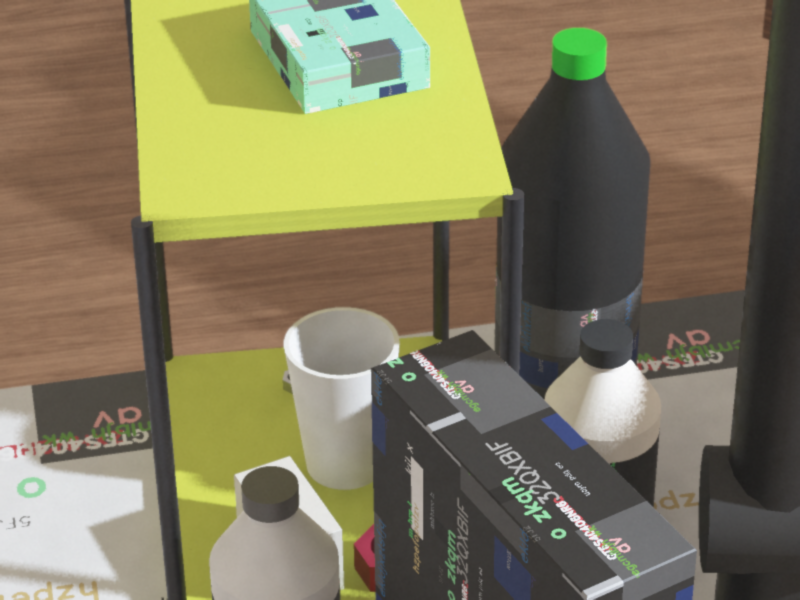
farther item, the spot at <453, 290> vs the spot at <247, 447> ... the spot at <453, 290>
farther from camera (the box at <341, 49> vs the spot at <620, 89>) ... the spot at <620, 89>
the spot at <620, 89> to the box at <341, 49> straight line ... 2.2 m
